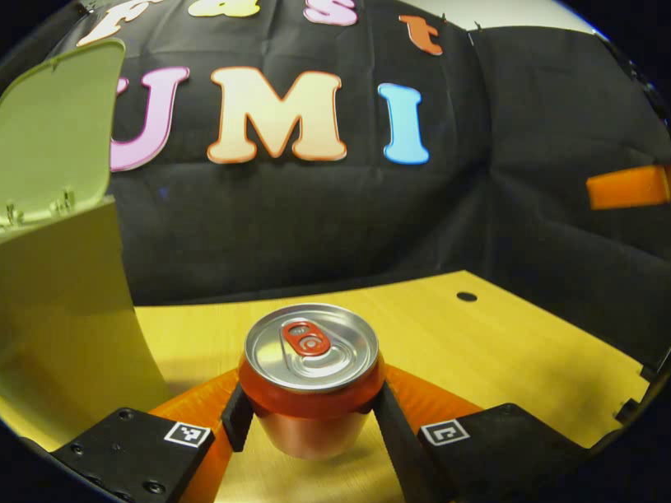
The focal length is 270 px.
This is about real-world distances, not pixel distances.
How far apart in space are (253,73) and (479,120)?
720 millimetres

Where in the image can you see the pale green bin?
(34,309)

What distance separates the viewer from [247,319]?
46.0 cm

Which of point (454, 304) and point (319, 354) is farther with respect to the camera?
point (454, 304)

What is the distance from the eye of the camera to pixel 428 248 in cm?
79.9

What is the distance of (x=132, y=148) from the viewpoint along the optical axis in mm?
390

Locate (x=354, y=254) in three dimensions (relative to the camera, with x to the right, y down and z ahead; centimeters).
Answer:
(5.2, 1.0, 71.0)

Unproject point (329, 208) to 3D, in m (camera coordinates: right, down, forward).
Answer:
(-0.013, -0.118, 0.624)

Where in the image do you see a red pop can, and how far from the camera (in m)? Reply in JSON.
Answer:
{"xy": [310, 367], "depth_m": 0.095}

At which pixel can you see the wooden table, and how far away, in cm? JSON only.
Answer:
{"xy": [496, 350], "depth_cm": 36.0}

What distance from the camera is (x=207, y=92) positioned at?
0.421 meters

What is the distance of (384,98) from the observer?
0.571 meters

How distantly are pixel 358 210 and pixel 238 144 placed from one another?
1.130 ft

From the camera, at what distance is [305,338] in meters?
0.108

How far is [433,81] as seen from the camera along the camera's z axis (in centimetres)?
59.0

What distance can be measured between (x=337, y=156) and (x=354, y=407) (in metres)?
0.595

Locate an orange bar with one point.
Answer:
[639,185]

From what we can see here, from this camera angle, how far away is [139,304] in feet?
1.695

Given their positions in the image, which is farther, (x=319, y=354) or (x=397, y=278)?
(x=397, y=278)

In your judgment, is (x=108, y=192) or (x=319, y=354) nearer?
(x=319, y=354)

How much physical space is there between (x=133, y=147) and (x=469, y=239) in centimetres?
101.1
